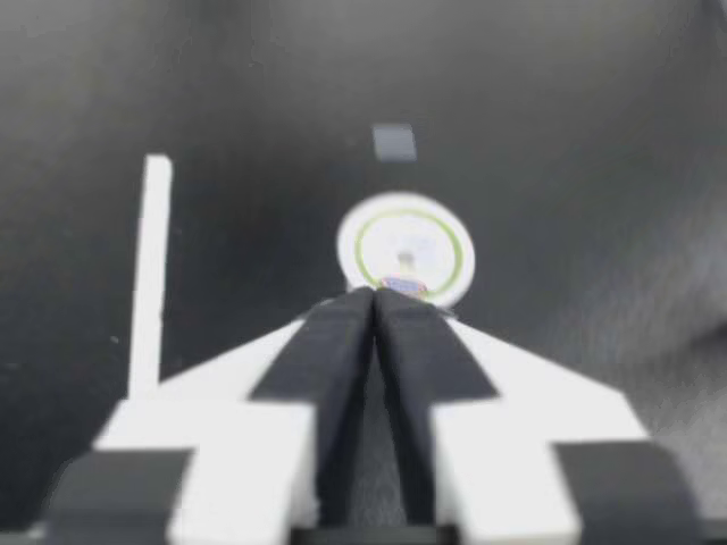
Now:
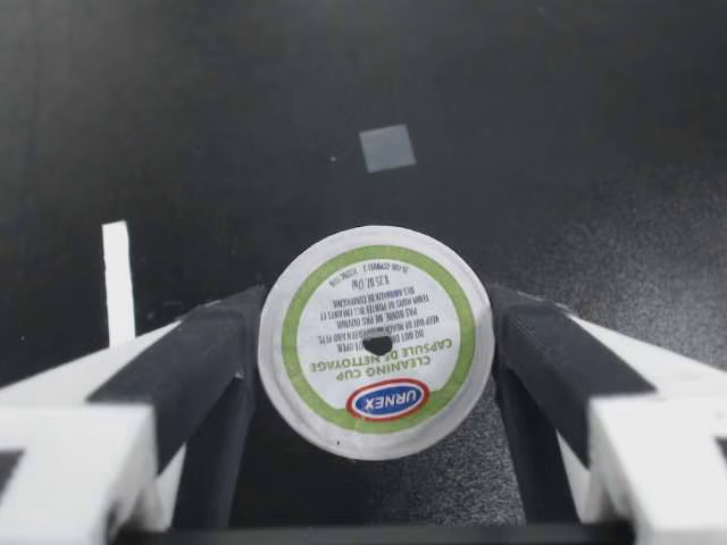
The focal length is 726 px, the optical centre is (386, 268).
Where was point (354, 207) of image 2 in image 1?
[363, 183]
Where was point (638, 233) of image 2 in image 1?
[586, 239]
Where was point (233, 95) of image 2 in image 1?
[274, 83]
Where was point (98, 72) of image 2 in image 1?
[164, 46]
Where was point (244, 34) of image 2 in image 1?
[290, 40]
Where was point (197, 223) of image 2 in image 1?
[231, 173]
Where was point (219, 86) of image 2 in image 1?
[264, 75]
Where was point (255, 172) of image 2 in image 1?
[284, 143]
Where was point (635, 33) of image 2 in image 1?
[599, 95]
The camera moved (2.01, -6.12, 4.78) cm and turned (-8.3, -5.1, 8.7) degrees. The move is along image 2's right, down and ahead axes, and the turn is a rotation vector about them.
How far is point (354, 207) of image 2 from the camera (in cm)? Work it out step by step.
Match in image 1: (363, 183)
Lens distortion: small
With the camera's turn undone = (363, 183) rotated by (8.3, 5.1, -8.7) degrees = (407, 74)
Parallax in y = 74 − 207 = -133 px
Pixels from centre = 74 − 268 = -194 px
Depth = (focal length × move down − pixels from centre × move ahead) ÷ parallax = (726 × (-6.12) − (-194) × 4.78) ÷ (-133) = (-4443.12 − (-927.32)) ÷ (-133) = -3515.8 ÷ (-133) = 26.4 cm
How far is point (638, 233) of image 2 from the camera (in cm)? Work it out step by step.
Match in image 1: (586, 239)
Lens distortion: small
With the camera's turn undone = (586, 239) rotated by (8.3, 5.1, -8.7) degrees = (647, 93)
Parallax in y = 93 − 233 = -140 px
Pixels from centre = 93 − 268 = -175 px
Depth = (focal length × move down − pixels from centre × move ahead) ÷ parallax = (726 × (-6.12) − (-175) × 4.78) ÷ (-140) = (-4443.12 − (-836.5)) ÷ (-140) = -3606.62 ÷ (-140) = 25.8 cm
